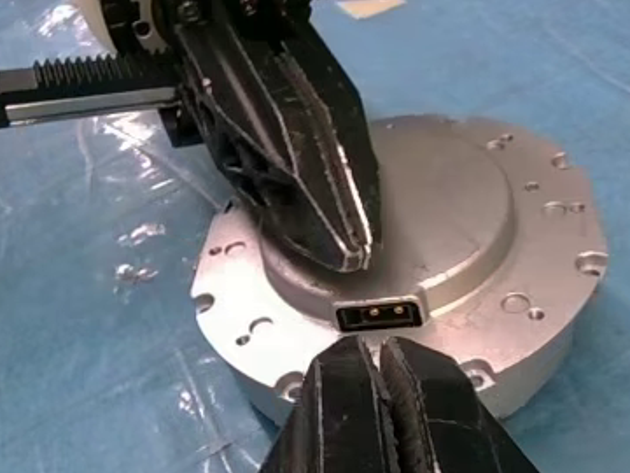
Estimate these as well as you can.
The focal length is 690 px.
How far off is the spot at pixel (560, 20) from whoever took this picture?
About 30.1 cm from the camera.
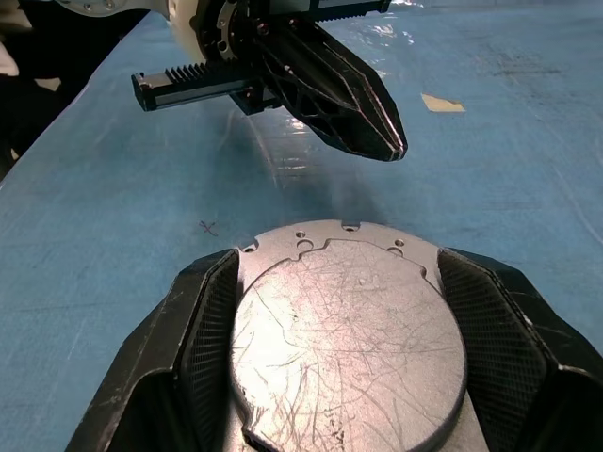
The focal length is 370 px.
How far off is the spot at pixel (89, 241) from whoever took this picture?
About 17.7 cm from the camera.
